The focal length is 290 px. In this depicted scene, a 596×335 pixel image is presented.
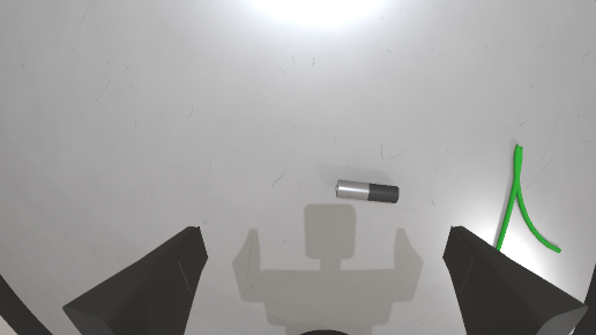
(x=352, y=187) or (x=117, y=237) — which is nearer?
(x=352, y=187)

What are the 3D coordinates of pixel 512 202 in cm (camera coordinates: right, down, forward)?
(20.4, 3.2, 22.5)

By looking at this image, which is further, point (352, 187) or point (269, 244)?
point (269, 244)

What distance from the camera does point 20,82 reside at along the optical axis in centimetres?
21.9

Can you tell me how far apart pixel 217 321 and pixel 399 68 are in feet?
1.123

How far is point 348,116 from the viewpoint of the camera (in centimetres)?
21.6

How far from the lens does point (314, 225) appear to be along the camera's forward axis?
25.5 cm

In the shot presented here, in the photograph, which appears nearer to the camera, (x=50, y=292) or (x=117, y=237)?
(x=117, y=237)

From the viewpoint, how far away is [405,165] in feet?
0.745

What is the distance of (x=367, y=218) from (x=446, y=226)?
0.079m

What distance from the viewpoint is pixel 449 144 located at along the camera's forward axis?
21.7cm

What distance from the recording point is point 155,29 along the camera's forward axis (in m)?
0.199

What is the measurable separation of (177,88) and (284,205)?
0.133 meters

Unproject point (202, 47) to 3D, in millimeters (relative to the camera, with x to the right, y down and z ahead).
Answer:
(-74, -91, 203)

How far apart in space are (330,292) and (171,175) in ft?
0.650

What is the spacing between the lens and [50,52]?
0.678ft

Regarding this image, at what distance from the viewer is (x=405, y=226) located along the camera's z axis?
0.249 metres

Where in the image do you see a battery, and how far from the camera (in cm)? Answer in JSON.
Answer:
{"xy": [367, 191], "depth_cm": 22.4}
